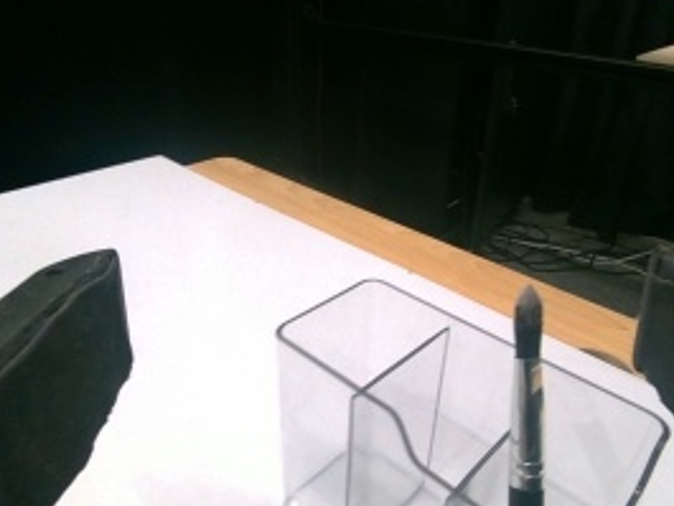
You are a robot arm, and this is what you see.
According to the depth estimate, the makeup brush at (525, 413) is 0.191 m from the camera.
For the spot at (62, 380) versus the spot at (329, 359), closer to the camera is the spot at (62, 380).
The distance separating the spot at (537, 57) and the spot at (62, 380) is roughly 1.141 m.
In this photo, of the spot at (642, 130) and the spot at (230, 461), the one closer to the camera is the spot at (230, 461).
